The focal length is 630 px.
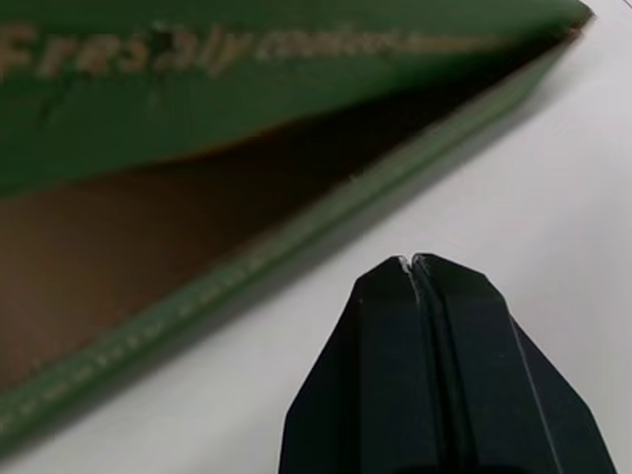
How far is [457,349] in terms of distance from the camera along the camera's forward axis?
6.7cm

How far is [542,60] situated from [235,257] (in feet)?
0.381

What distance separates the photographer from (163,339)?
0.171 m

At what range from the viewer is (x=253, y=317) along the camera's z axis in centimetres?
17.9

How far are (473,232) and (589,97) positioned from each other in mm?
80

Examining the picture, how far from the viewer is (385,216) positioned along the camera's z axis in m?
0.198

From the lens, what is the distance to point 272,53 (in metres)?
0.104

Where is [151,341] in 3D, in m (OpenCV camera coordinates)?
(-0.042, 0.027, 0.166)

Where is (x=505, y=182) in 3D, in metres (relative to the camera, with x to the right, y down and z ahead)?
(0.064, -0.018, 0.208)

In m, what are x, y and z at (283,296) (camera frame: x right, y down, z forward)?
(-0.009, 0.017, 0.182)

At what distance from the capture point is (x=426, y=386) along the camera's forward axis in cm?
6.4

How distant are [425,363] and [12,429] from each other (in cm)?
12.6

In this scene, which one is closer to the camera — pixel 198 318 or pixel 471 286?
pixel 471 286

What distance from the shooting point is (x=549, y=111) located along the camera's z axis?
224mm

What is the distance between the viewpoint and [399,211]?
0.199 metres

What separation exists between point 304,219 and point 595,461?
113 millimetres

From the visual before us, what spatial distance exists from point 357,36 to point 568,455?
8.3 cm

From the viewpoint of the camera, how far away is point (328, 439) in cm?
6.5

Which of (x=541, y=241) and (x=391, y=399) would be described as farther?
(x=541, y=241)
